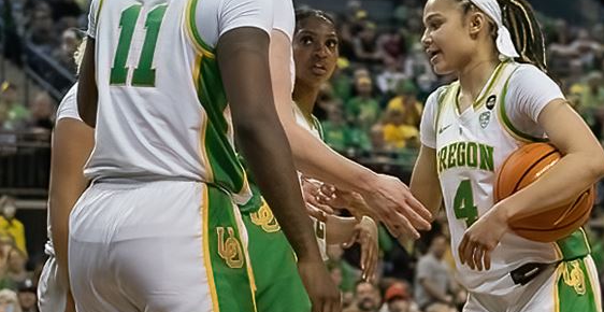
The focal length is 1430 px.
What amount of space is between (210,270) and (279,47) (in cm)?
63

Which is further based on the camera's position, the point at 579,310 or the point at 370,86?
the point at 370,86

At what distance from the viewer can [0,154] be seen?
1112cm

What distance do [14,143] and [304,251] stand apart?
873cm

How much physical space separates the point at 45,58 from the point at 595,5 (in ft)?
21.4

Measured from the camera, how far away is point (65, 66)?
1332 cm

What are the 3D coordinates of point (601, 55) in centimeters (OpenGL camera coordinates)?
(315, 106, -1524)

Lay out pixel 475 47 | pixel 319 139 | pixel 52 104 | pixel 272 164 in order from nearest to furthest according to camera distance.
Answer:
pixel 272 164, pixel 319 139, pixel 475 47, pixel 52 104

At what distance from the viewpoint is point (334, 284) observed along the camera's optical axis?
2.85m

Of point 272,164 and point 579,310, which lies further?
point 579,310

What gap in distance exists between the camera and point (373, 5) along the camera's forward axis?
1663cm

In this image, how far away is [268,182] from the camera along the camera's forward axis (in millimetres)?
2733

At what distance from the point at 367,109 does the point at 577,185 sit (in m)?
9.80

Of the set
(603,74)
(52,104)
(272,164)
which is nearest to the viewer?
(272,164)

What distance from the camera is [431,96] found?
4618 mm

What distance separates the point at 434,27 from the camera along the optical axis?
4.34 meters

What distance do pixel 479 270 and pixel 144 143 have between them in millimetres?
1516

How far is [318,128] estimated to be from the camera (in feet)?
14.8

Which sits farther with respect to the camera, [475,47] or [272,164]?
[475,47]

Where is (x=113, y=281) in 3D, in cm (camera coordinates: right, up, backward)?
(-37, -25, -282)

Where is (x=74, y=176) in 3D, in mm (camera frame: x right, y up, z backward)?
(-596, -55, -3736)

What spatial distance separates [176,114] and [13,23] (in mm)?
11250

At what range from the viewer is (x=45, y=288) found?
12.6 feet
